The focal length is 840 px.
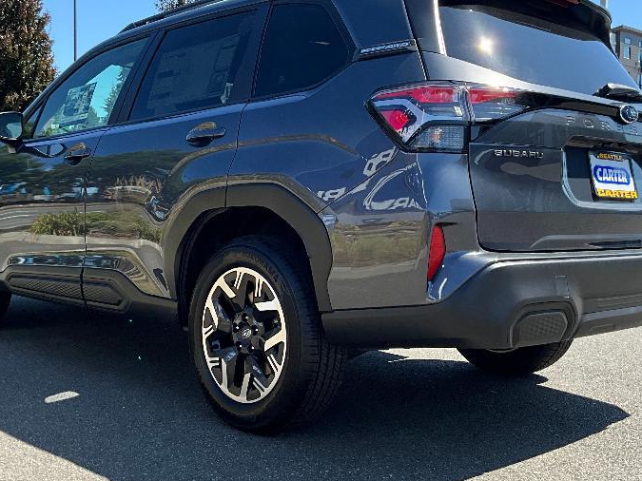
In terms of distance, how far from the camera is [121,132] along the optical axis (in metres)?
4.31

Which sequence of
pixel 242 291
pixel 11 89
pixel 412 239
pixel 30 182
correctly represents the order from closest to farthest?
pixel 412 239 → pixel 242 291 → pixel 30 182 → pixel 11 89

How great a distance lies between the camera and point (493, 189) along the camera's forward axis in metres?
3.03

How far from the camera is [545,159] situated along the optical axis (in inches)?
126

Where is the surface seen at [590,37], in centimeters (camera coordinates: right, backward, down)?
(126, -390, -95)

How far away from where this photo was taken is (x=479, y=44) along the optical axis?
3.26 m

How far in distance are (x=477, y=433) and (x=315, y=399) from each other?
776 millimetres

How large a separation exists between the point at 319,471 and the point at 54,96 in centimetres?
314

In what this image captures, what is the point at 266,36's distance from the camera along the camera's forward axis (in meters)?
3.77

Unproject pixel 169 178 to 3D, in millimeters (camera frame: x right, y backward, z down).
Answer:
(-695, -3859, -287)

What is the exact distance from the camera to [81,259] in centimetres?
444

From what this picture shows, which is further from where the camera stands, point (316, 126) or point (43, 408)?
point (43, 408)

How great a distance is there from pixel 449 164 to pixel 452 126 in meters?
0.14

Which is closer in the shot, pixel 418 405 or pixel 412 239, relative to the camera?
pixel 412 239

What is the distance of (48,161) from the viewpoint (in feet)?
15.8

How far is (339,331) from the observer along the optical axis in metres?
3.17

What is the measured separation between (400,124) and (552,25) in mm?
1129

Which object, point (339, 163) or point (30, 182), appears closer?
point (339, 163)

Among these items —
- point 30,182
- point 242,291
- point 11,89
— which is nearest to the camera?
point 242,291

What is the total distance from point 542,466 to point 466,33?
1677 mm

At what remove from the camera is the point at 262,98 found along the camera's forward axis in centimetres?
360

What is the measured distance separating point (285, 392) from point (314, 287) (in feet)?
1.39

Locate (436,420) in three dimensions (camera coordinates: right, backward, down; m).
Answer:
(0.51, -3.81, 0.80)
